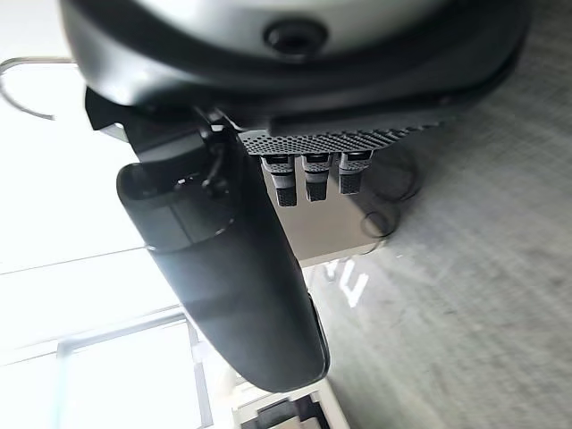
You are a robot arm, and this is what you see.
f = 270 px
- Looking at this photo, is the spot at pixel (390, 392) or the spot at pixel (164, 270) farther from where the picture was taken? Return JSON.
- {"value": "spot at pixel (390, 392)"}
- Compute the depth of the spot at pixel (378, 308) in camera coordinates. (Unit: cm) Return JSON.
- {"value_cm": 119}
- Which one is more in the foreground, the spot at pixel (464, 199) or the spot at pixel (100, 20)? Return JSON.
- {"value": "spot at pixel (100, 20)"}
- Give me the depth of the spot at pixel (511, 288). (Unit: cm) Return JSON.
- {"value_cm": 65}
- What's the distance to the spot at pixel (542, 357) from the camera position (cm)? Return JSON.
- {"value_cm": 61}
